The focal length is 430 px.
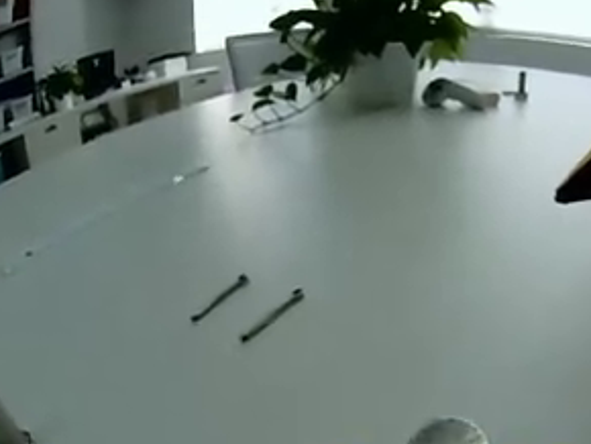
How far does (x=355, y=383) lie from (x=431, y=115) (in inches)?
24.09

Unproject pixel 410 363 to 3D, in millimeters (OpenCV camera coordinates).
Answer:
(54, 69, 197)

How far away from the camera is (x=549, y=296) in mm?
223

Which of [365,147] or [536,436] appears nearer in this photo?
[536,436]

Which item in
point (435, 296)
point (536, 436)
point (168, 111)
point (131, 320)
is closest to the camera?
point (536, 436)

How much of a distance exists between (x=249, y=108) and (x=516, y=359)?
0.859 m

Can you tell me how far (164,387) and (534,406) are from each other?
185 mm

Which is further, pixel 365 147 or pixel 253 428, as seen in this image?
pixel 365 147

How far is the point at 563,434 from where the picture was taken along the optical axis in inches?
5.40

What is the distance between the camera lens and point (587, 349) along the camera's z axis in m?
0.177

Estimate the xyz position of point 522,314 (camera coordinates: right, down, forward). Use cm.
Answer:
(12.6, 5.2, 21.3)

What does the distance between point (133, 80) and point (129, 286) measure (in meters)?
3.589

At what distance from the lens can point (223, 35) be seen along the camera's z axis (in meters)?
3.788

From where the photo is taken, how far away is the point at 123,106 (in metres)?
3.955

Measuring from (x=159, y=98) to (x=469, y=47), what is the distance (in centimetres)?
231.6

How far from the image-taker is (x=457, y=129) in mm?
609

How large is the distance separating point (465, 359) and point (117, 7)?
596.2 cm

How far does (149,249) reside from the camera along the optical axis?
1.192 feet

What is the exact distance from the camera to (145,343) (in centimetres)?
24.8

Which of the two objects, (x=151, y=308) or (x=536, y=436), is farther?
(x=151, y=308)

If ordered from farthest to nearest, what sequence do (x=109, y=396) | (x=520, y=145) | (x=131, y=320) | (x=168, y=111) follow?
(x=168, y=111), (x=520, y=145), (x=131, y=320), (x=109, y=396)

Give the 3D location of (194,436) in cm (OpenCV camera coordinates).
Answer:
(-5.3, 9.4, 17.9)

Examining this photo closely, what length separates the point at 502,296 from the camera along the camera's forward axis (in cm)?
23.2
